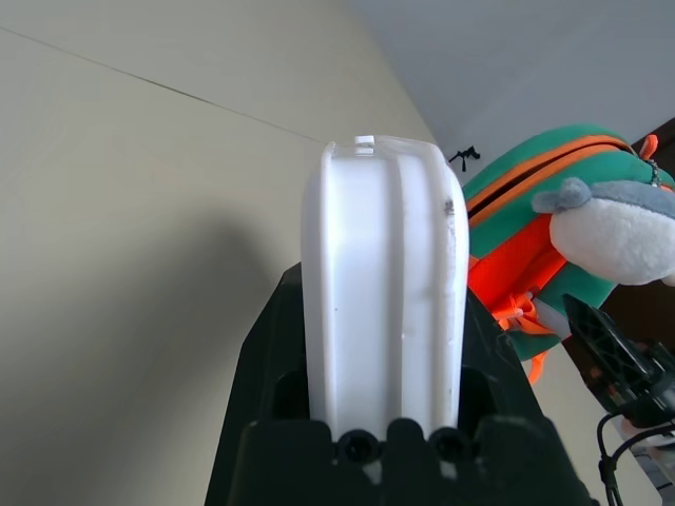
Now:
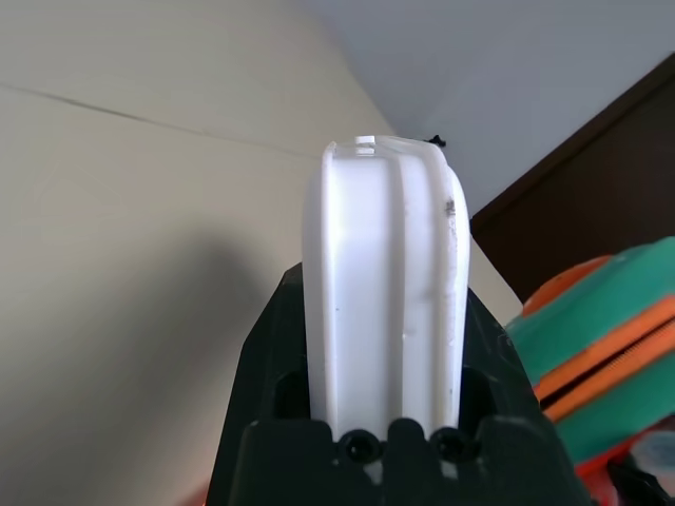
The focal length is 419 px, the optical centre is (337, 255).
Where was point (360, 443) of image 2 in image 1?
on the gripper
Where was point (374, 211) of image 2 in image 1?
moved
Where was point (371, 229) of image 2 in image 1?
moved
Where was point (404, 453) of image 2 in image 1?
on the gripper
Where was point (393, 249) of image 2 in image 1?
moved
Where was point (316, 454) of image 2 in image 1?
on the gripper
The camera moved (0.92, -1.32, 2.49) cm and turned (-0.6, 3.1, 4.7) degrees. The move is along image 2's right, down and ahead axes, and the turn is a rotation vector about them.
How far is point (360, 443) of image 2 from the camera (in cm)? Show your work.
Match in image 1: it moves with the camera, so can't triangulate
Depth by eye ≈ 6.9 cm
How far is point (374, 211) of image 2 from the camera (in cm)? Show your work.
Match in image 1: it moved, so can't triangulate
Depth by eye ≈ 7.3 cm
